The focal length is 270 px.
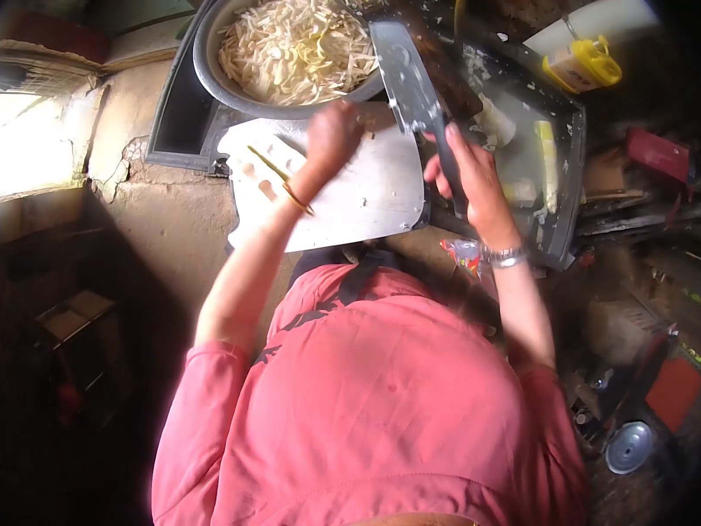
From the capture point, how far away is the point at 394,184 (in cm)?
49.5

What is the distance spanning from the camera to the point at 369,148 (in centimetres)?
48.1

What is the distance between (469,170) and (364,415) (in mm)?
267

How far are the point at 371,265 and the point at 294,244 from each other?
162 mm

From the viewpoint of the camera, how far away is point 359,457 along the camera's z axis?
138 mm

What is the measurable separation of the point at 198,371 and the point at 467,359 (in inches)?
9.58

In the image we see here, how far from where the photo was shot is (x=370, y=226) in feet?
1.653

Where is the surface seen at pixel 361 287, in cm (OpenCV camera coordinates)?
(1.5, 3.2, 35.4)

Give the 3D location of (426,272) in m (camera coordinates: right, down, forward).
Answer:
(0.417, 0.053, 1.428)

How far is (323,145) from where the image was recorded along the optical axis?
0.312 m

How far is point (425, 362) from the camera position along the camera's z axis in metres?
0.202

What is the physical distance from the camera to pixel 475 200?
285 millimetres

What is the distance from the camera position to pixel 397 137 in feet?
1.572

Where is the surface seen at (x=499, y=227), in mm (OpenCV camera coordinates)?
(175, -41, 278)

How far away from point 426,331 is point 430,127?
237mm

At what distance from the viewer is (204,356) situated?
0.226 metres
